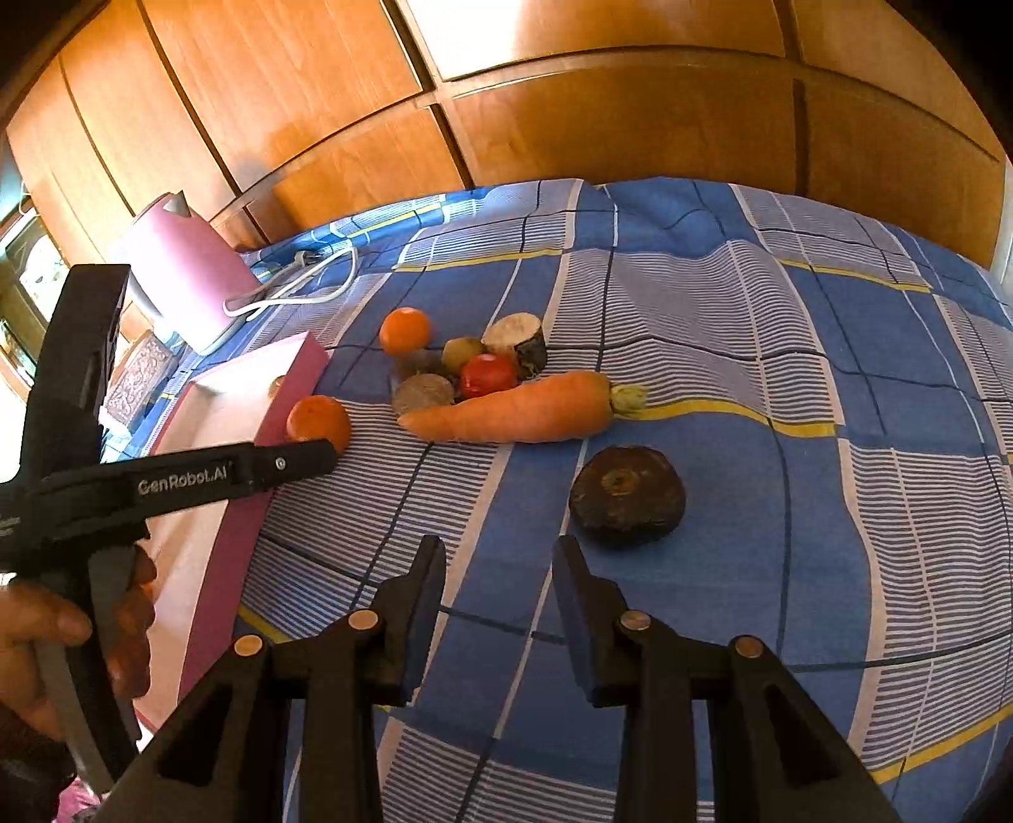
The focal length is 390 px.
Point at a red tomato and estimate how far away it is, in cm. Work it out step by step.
Location: (487, 373)
Opposite edges: (460, 379), (516, 368)
Apparent size = sqrt((516 - 460)**2 + (379 - 368)**2) = 57 px
True size ~ 3.0 cm
Depth = focal length * true size / apparent size = 390 * 3.0 / 57 = 20.5 cm
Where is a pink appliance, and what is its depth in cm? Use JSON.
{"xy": [184, 267], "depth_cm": 34.6}
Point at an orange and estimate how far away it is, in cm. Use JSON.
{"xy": [318, 415], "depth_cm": 20.2}
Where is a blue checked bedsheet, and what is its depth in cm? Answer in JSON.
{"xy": [824, 361], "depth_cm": 14.9}
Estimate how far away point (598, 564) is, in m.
0.141
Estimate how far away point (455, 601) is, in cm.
14.7
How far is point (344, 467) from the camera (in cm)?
21.2
